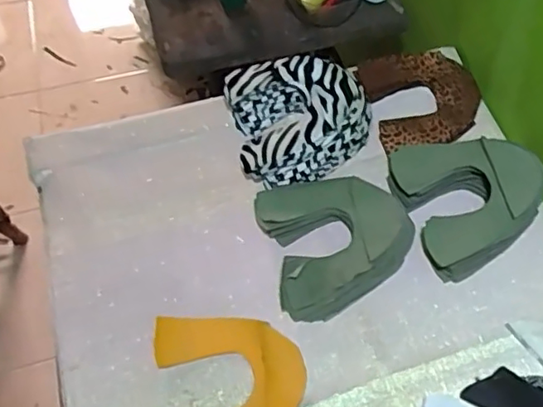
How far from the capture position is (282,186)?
750 millimetres

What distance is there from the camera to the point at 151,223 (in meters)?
0.753

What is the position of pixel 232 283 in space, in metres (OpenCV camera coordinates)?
(-0.043, 0.092, 0.706)

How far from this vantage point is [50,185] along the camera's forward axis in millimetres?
761

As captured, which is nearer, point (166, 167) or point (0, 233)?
point (166, 167)

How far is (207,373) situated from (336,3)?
56.6 cm

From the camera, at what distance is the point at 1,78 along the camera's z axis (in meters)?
1.790

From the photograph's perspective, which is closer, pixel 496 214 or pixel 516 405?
pixel 516 405

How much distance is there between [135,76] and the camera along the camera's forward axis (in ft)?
5.948

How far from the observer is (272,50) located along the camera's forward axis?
90.4 cm

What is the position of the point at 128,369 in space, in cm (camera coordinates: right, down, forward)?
(-14.9, 17.4, 66.0)

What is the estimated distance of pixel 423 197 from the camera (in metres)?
0.743

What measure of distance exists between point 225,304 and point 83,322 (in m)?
0.155

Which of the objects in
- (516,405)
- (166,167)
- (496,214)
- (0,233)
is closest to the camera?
(516,405)

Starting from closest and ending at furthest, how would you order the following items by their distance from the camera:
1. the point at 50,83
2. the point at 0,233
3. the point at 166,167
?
the point at 166,167 < the point at 0,233 < the point at 50,83

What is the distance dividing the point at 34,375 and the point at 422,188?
104.8 centimetres

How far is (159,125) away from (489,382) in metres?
0.510

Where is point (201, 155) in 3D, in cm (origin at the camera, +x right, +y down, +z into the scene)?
(-9.0, -6.3, 79.2)

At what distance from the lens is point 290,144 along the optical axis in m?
0.743

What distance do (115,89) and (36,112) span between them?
222 mm

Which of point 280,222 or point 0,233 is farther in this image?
point 0,233

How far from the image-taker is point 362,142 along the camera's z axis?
0.788 metres

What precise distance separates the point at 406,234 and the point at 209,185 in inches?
10.07
